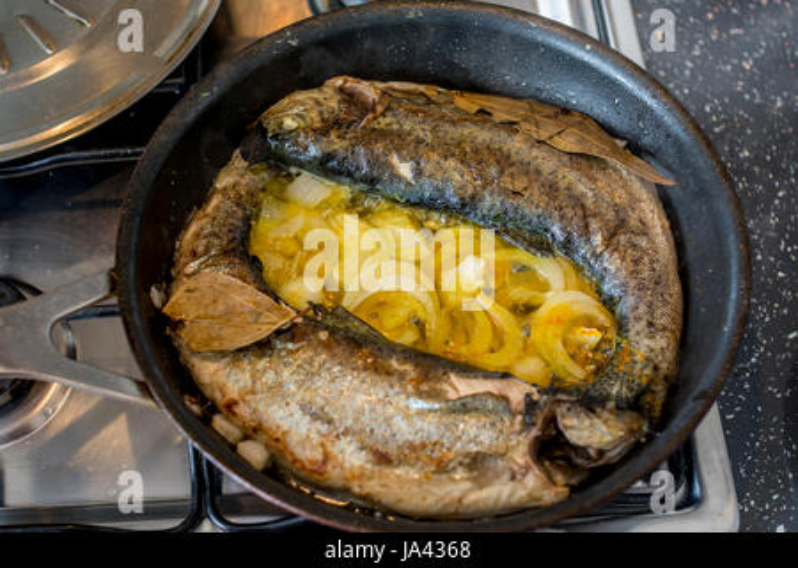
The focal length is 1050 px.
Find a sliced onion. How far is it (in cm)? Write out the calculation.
Location: (561, 325)
Opposite edges: (552, 370), (578, 291)
Size in pixels = √((578 − 552)² + (370 − 291)²) = 83 px
Real size ≈ 3.8 cm
Depth = focal length × real size ÷ size in pixels = 1050 × 3.8 ÷ 83 = 48.1 cm
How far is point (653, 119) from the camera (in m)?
0.493
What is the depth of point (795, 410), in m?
0.540
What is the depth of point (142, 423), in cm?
51.0
